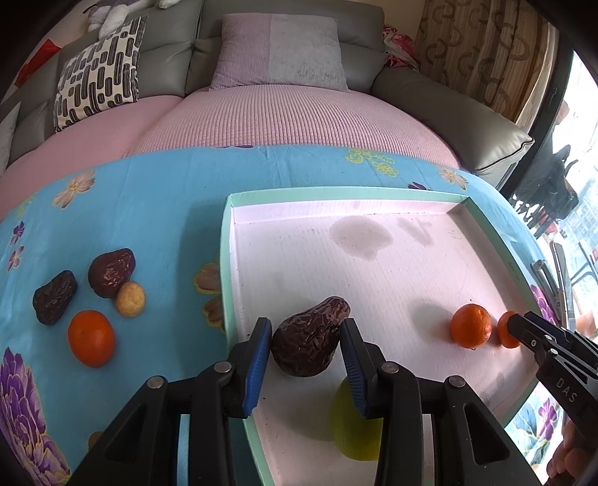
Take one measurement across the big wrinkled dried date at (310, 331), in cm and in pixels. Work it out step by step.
Physical size ≈ 3.2 cm
Edges: (301, 312), (328, 366)
Size in pixels = √((328 - 301)² + (366 - 312)²) = 60 px
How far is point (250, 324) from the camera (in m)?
0.136
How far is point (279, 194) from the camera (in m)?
0.173
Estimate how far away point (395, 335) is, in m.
0.144
